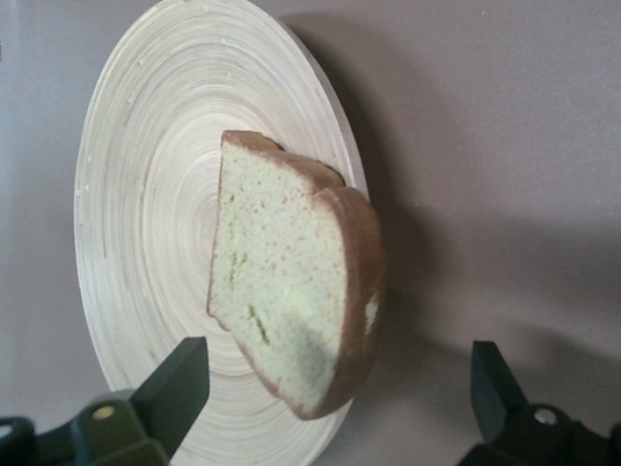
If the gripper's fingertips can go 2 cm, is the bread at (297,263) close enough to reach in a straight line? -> Nope.
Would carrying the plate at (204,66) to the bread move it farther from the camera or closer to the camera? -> Closer.
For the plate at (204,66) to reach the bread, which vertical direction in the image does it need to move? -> Down.
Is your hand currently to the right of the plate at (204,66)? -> Yep.
